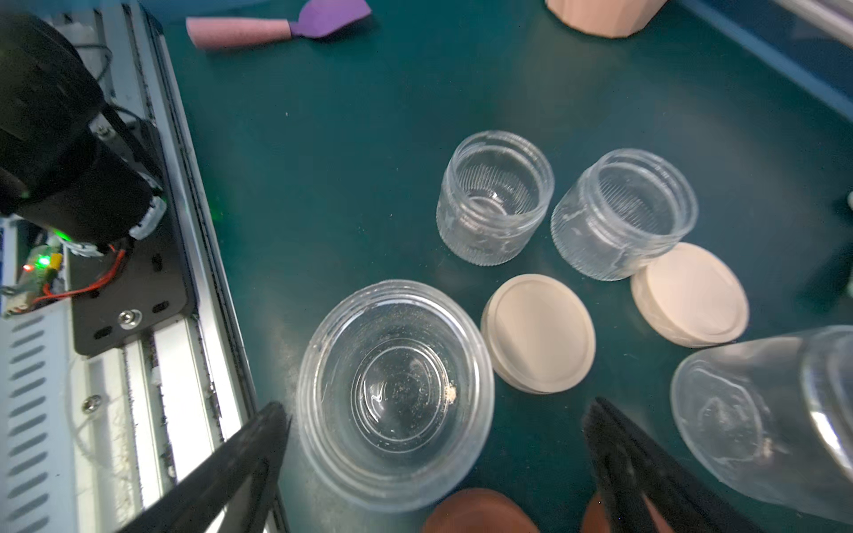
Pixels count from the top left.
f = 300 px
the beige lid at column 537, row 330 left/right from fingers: Right 0.079 meters.
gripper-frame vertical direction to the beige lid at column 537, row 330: Down.
